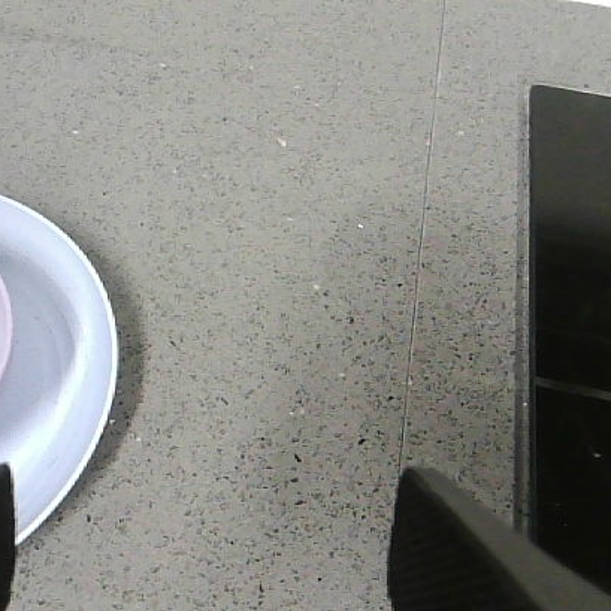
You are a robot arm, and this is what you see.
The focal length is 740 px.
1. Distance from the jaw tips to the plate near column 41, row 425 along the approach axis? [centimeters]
Around 20.5 cm
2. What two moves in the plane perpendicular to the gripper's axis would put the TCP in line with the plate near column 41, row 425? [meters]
0.077 m to the left and 0.092 m down
